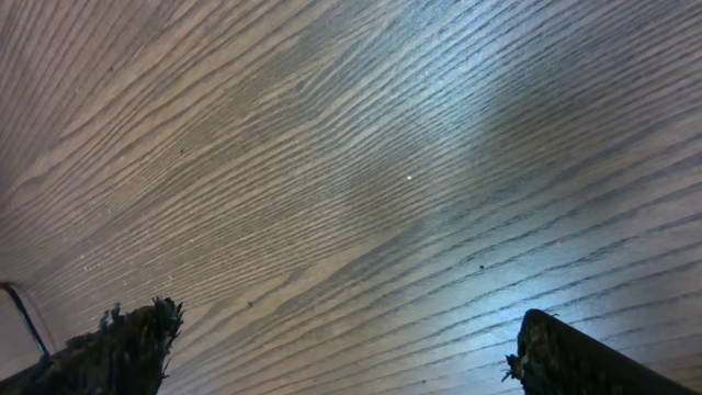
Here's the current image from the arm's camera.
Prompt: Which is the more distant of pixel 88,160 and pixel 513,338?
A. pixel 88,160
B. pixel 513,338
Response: A.

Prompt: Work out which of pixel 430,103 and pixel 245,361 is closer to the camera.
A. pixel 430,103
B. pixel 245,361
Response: A.

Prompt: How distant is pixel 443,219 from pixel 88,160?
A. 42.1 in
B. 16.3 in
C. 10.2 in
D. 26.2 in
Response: C.

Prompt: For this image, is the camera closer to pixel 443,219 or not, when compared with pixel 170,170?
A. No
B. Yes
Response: B.

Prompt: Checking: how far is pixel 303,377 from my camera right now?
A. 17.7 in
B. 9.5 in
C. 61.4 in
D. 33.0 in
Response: B.

